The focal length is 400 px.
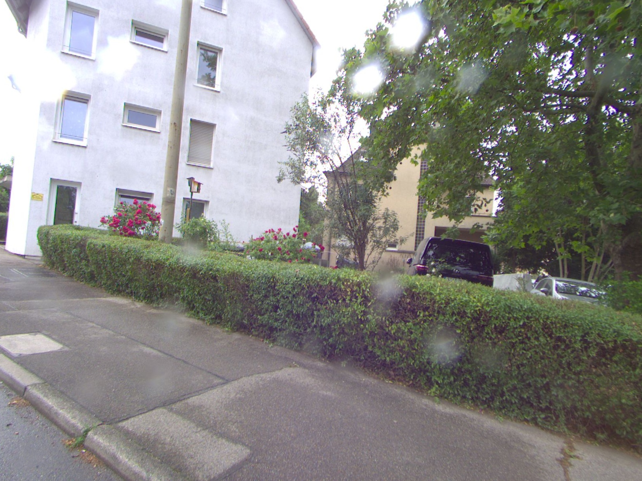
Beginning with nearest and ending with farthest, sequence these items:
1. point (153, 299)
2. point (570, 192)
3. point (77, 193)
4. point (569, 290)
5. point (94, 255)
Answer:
point (570, 192), point (153, 299), point (94, 255), point (569, 290), point (77, 193)

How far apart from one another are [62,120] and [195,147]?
413cm

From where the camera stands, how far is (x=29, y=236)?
11918 millimetres

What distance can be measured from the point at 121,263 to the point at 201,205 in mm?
7255

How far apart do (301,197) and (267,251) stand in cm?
815

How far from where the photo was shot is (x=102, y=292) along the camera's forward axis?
25.8 feet

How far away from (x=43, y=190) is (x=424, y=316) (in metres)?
12.8

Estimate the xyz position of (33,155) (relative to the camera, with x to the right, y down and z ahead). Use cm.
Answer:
(-892, -253, 1215)

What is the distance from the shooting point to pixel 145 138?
1332cm

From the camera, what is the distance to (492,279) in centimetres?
939

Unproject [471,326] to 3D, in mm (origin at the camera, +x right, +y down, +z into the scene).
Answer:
(1400, 776, 3711)

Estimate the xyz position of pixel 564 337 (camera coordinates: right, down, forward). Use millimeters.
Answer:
(2010, 774, 3298)

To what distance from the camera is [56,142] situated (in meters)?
12.2

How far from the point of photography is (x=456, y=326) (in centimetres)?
375

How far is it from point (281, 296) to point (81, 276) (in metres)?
6.13

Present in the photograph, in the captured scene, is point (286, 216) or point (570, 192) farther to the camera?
point (286, 216)

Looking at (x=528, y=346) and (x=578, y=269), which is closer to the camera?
(x=528, y=346)

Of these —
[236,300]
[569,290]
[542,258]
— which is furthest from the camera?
[542,258]

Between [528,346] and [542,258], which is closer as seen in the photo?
[528,346]

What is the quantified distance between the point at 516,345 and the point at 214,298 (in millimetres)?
4152

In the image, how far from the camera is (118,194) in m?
13.1

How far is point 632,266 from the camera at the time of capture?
7832 mm

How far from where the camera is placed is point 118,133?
13.0 metres
